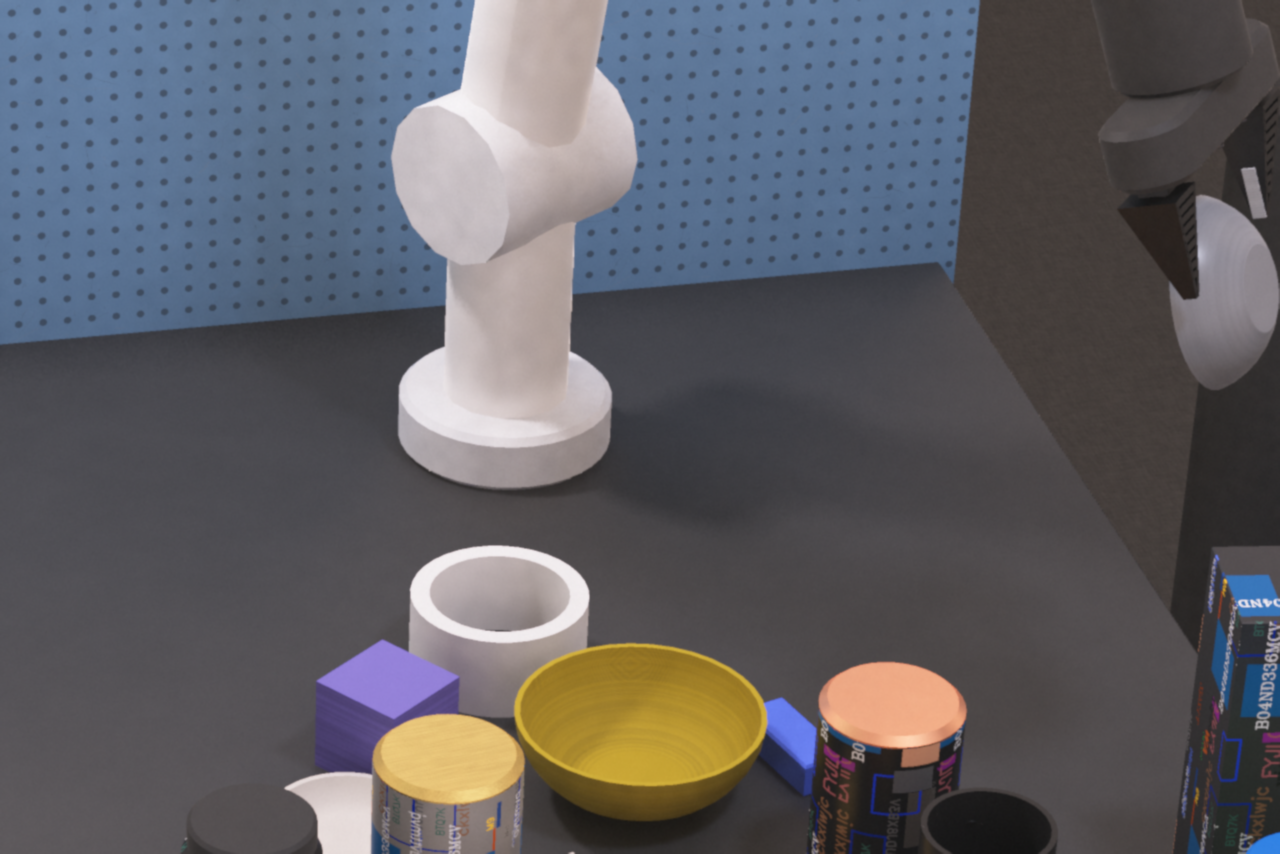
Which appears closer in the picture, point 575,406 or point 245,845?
point 245,845

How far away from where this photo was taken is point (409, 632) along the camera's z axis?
2.537m

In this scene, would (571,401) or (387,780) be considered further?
(571,401)

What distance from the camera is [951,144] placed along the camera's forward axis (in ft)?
9.616

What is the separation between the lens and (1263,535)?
3.013 m

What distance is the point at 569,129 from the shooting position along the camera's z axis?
262.3 cm

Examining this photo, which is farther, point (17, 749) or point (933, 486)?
point (933, 486)

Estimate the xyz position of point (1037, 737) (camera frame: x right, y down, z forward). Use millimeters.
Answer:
(213, 166, 2515)

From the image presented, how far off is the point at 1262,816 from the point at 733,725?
0.978ft

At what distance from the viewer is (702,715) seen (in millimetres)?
2484

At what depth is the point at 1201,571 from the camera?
3.126 metres

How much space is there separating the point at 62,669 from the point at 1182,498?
2.074m

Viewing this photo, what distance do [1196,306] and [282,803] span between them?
19.83 inches

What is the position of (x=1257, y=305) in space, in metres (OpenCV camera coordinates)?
(0.303, -0.060, 2.303)

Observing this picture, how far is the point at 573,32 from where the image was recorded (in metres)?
2.578

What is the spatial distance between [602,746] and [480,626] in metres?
0.133

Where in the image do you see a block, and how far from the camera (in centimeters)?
[376, 703], 241.8 centimeters

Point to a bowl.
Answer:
(1226, 297)

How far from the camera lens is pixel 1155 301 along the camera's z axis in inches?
187.46
